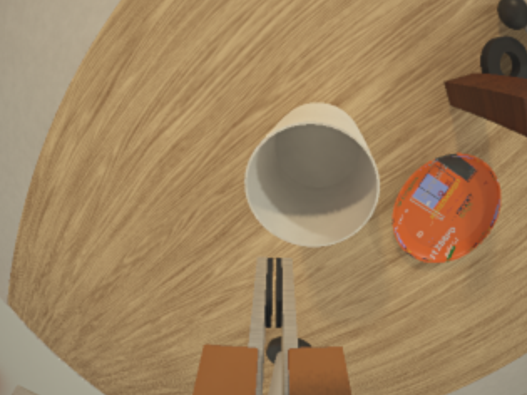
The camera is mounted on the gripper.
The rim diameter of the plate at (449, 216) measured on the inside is 15 cm.
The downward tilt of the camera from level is 62 degrees.
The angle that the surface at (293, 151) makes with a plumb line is 90 degrees.
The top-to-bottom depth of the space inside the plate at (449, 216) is 1 cm.
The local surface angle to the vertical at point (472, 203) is 90 degrees.
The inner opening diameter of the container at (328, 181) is 10 cm.
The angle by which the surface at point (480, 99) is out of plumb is 0 degrees.
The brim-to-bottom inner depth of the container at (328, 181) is 12 cm.
